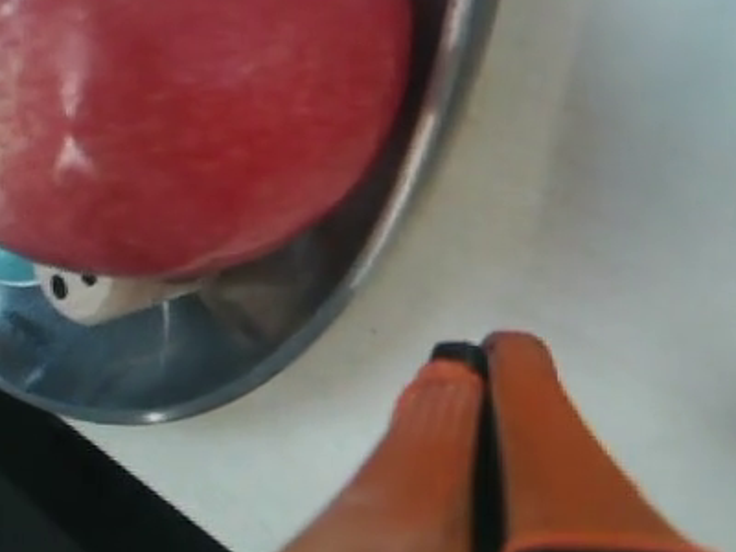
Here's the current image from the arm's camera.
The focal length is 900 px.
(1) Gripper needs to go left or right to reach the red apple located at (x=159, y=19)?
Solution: Left!
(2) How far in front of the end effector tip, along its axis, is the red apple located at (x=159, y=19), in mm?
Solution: Around 9 mm forward.
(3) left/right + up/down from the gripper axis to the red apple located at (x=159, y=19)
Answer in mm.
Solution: It's 40 mm left and 50 mm up in the gripper's frame.
